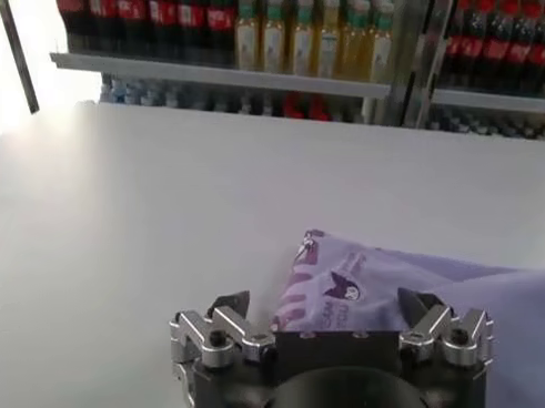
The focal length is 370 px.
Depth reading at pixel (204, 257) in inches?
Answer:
11.3
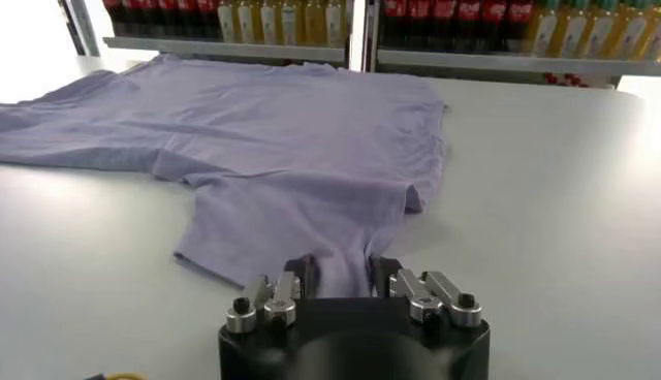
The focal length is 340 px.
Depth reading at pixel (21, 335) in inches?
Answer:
8.0
